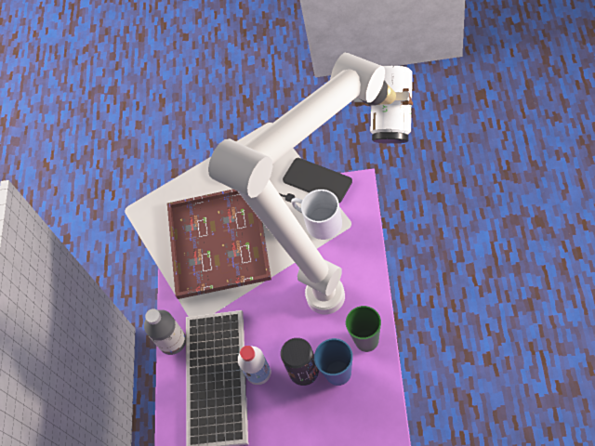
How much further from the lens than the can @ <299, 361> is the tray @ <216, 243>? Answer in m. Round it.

0.3

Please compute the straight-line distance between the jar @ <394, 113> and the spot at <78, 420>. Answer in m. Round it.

1.2

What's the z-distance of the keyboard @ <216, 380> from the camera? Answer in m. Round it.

1.8

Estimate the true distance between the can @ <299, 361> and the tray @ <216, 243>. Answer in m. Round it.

0.4

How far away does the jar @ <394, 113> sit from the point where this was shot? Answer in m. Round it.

1.7

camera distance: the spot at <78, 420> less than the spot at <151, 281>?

yep

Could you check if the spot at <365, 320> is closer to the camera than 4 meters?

yep

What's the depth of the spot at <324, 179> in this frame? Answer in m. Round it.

2.0

